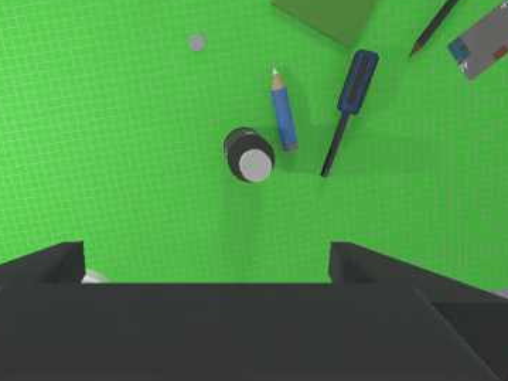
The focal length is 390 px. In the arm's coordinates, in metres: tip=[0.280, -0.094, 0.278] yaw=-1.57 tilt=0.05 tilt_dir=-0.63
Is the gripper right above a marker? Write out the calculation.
Marker: at (283, 114)
Going straight down, the gripper lands at: (199, 127)
Offset right in the picture ≈ 0.097 m
Offset up in the picture ≈ 0.018 m
Picture right, in the arm's axes = (cos(yaw), sin(yaw)) = (cos(-1.57), sin(-1.57)) = (0.001, -1.000)
Picture up, in the arm's axes = (-sin(yaw), cos(yaw)) = (1.000, 0.001)
Move = offset right × picture right + offset up × picture up = 0.097 × (0.001, -1.000) + 0.018 × (1.000, 0.001) = (0.018, -0.097) m
Target = tip + move = (0.280, -0.094) + (0.018, -0.097) = (0.298, -0.191) m
Distance to move = √(0.018² + (-0.097)²) = 0.099 m
Lined up (within 0.02 m)? 0.099 ≥ 0.02, so no
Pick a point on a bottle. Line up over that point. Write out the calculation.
Bottle: at (248, 155)
Going straight down, the gripper lands at: (199, 127)
Offset right in the picture ≈ 0.045 m
Offset up in the picture ≈ -0.013 m
Picture right, in the arm's axes = (cos(yaw), sin(yaw)) = (cos(-1.57), sin(-1.57)) = (0.001, -1.000)
Picture up, in the arm's axes = (-sin(yaw), cos(yaw)) = (1.000, 0.001)
Move = offset right × picture right + offset up × picture up = 0.045 × (0.001, -1.000) + (-0.013) × (1.000, 0.001) = (-0.013, -0.045) m
Target = tip + move = (0.280, -0.094) + (-0.013, -0.045) = (0.267, -0.139) m
Distance to move = √((-0.013)² + (-0.045)²) = 0.047 m
Lined up to begin with (within 0.02 m)? 0.047 ≥ 0.02, so no
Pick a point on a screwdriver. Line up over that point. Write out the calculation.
Screwdriver: at (351, 98)
Going straight down, the gripper lands at: (199, 127)
Offset right in the picture ≈ 0.172 m
Offset up in the picture ≈ 0.036 m
Picture right, in the arm's axes = (cos(yaw), sin(yaw)) = (cos(-1.57), sin(-1.57)) = (0.001, -1.000)
Picture up, in the arm's axes = (-sin(yaw), cos(yaw)) = (1.000, 0.001)
Move = offset right × picture right + offset up × picture up = 0.172 × (0.001, -1.000) + 0.036 × (1.000, 0.001) = (0.036, -0.172) m
Target = tip + move = (0.280, -0.094) + (0.036, -0.172) = (0.316, -0.266) m
Distance to move = √(0.036² + (-0.172)²) = 0.176 m
Lined up to begin with (within 0.02 m)? 0.176 ≥ 0.02, so no
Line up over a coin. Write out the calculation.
Coin: at (197, 43)
Going straight down, the gripper lands at: (199, 127)
Offset right in the picture ≈ -0.003 m
Offset up in the picture ≈ 0.097 m
Picture right, in the arm's axes = (cos(yaw), sin(yaw)) = (cos(-1.57), sin(-1.57)) = (0.001, -1.000)
Picture up, in the arm's axes = (-sin(yaw), cos(yaw)) = (1.000, 0.001)
Move = offset right × picture right + offset up × picture up = -0.003 × (0.001, -1.000) + 0.097 × (1.000, 0.001) = (0.097, 0.003) m
Target = tip + move = (0.280, -0.094) + (0.097, 0.003) = (0.377, -0.091) m
Distance to move = √(0.097² + 0.003²) = 0.097 m
Lined up to begin with (within 0.02 m)? 0.097 ≥ 0.02, so no
